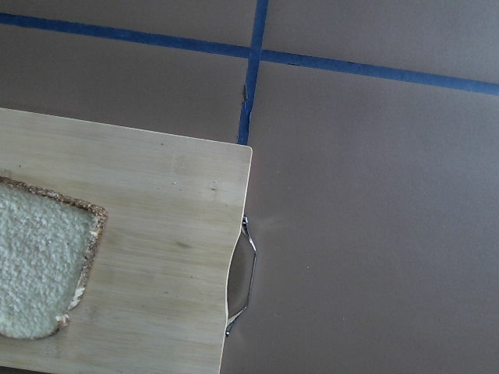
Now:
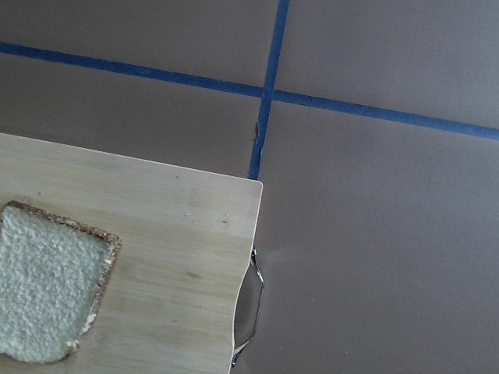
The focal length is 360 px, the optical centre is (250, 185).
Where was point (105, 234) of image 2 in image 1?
[90, 206]
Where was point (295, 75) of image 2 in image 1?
[284, 32]
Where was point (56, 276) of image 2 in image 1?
[41, 251]
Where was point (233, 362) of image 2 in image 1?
[227, 332]
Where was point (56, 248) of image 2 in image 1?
[39, 221]
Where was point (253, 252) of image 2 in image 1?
[244, 219]
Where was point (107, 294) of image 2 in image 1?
[96, 267]
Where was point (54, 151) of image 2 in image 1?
[32, 121]
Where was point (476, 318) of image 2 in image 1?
[476, 281]
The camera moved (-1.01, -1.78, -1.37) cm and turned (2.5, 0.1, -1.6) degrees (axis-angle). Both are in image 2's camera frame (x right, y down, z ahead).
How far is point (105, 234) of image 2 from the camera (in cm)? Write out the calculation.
In image 1: (90, 206)
Lens distortion: small
Corrected for the turn = (90, 206) rotated by (-2.5, -0.1, 1.6) degrees = (88, 217)
Disparity in x = 88 - 105 = -17 px
Pixels from centre = 88 - 250 = -162 px
Depth = (focal length · move right - pixels from centre · move ahead) / disparity = (360 · (-1.01) - (-162) · (-1.37)) / (-17) = (-363.6 - 221.94) / (-17) = -585.54 / (-17) = 34.4 cm
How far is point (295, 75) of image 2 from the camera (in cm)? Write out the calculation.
In image 1: (284, 32)
Lens distortion: small
Corrected for the turn = (284, 32) rotated by (-2.5, -0.1, 1.6) degrees = (287, 51)
Disparity in y = 51 - 75 = -24 px
Pixels from centre = 51 - 185 = -134 px
Depth = (focal length · move down - pixels from centre · move ahead) / disparity = (360 · (-1.78) - (-134) · (-1.37)) / (-24) = (-640.8 - 183.58) / (-24) = -824.38 / (-24) = 34.3 cm
